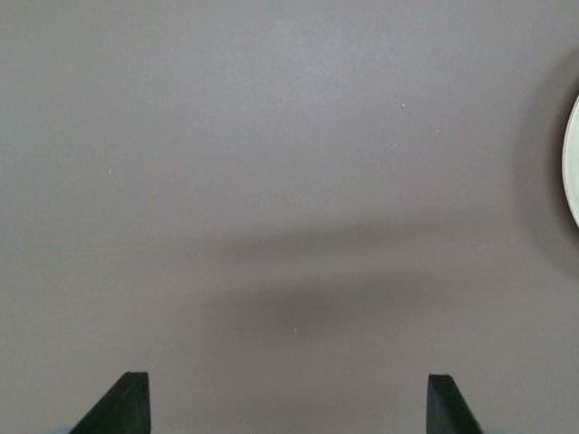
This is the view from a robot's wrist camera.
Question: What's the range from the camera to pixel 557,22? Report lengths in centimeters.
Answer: Pixel 557,22 sits about 47.2 cm away.

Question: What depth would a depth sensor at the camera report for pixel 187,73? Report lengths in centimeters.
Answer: Approximately 51.2 cm.

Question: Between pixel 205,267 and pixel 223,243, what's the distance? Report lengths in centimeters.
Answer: I'd say 3.6 cm.

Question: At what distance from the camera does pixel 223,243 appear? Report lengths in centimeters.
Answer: Estimated at 54.5 cm.

